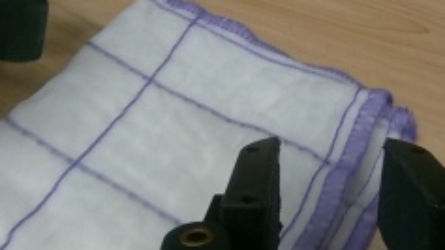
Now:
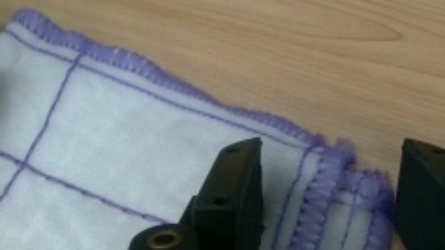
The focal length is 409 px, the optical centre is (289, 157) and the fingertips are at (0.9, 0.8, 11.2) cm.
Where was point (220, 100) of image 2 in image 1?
[297, 58]
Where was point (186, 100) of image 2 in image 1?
[273, 55]
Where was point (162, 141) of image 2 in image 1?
[256, 80]
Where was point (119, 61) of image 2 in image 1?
[226, 25]
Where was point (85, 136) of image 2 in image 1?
[200, 69]
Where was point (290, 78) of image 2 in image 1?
[345, 50]
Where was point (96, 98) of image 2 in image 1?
[209, 46]
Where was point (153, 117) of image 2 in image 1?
[249, 64]
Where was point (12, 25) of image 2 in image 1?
out of view
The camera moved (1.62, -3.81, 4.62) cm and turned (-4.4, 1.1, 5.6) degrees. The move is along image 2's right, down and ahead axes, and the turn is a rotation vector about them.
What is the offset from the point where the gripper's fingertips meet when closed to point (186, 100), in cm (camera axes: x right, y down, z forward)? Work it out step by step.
Match in image 1: (273, 55)
Lens distortion: small
Corrected for the turn = (273, 55) rotated by (4.4, -1.1, -5.6) degrees = (253, 23)
Shift in y = 23 - 100 = -77 px
Pixels from centre = 23 - 157 = -134 px
Depth = (focal length * move down - pixels from centre * move ahead) / shift = (409 * (-3.81) - (-134) * 4.62) / (-77) = (-1558.29 - (-619.08)) / (-77) = -939.21 / (-77) = 12.2 cm
Right of the camera = (x - centre x) * depth / focal length = (186 - 289) * 12.2 / 409 = -3.1 cm
Down from the camera = (y - centre y) * depth / focal length = (100 - 157) * 12.2 / 409 = -1.7 cm
Offset = (right, down, depth) - fingertips = (-3.1, -1.7, 12.2) - (0.9, 0.8, 11.2) = (-4.0, -2.5, 1.0) cm
Would closing now pinch that exact spot? no
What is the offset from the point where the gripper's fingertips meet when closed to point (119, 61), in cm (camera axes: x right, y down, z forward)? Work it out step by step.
Match in image 1: (226, 25)
Lens distortion: small
Corrected for the turn = (226, 25) rotated by (4.4, -1.1, -5.6) degrees = (202, -4)
Shift in x = 202 - 119 = 83 px
Pixels from centre = 202 - 289 = -87 px
Depth = (focal length * move right - pixels from centre * move ahead) / shift = (409 * 1.62 - (-87) * 4.62) / 83 = (662.58 - (-401.94)) / 83 = 1064.52 / 83 = 12.8 cm
Right of the camera = (x - centre x) * depth / focal length = (119 - 289) * 12.8 / 409 = -5.3 cm
Down from the camera = (y - centre y) * depth / focal length = (61 - 157) * 12.8 / 409 = -3.0 cm
Offset = (right, down, depth) - fingertips = (-5.3, -3.0, 12.8) - (0.9, 0.8, 11.2) = (-6.2, -3.8, 1.6) cm
Would closing now pinch that exact spot? no
